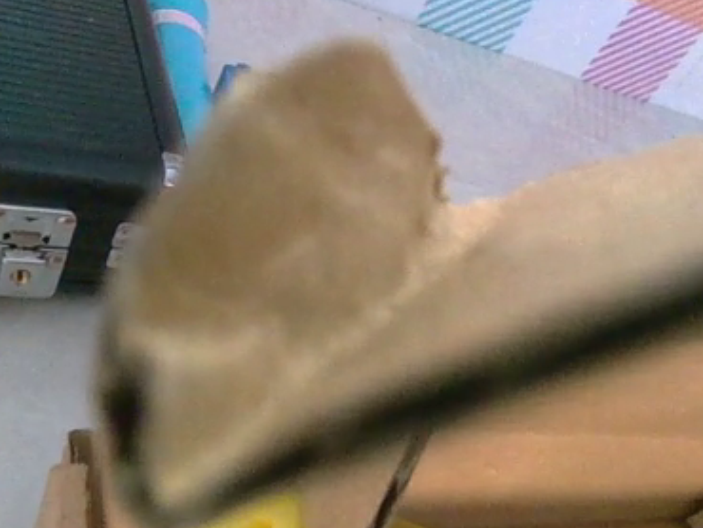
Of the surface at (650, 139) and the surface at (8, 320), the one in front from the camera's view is the surface at (8, 320).
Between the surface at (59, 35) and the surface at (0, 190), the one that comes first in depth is the surface at (0, 190).
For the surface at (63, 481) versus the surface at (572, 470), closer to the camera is the surface at (63, 481).
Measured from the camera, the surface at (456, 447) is 24.2 centimetres away.
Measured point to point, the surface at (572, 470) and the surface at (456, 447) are 4.9 centimetres apart.
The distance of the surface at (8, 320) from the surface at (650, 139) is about 56.5 centimetres.
